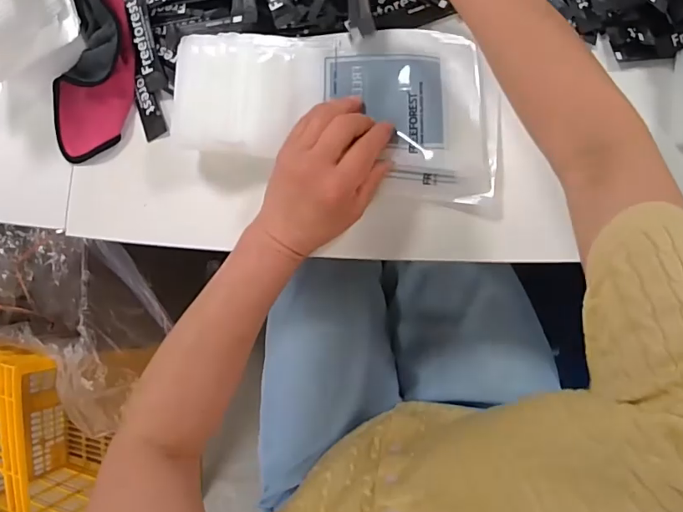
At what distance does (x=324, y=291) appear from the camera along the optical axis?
0.52 meters

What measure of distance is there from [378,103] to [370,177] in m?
0.07

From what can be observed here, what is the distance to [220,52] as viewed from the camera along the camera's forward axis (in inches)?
15.87

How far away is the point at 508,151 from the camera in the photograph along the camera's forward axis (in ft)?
1.38

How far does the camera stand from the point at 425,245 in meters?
0.42

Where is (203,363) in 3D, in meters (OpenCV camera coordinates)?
(-0.098, 0.081, 0.361)

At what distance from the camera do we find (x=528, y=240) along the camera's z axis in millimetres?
429

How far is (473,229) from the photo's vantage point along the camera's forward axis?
421 millimetres

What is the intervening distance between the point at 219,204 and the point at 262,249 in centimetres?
8.8

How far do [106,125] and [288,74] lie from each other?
193mm

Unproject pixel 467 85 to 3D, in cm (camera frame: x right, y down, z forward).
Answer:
(10.8, -14.0, 40.7)

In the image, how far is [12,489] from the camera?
1.760 ft

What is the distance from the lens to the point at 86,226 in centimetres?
46.8

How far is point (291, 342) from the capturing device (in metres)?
0.54

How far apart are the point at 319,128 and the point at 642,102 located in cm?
31.3

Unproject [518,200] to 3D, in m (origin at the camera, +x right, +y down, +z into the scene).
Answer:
(0.152, -0.044, 0.422)
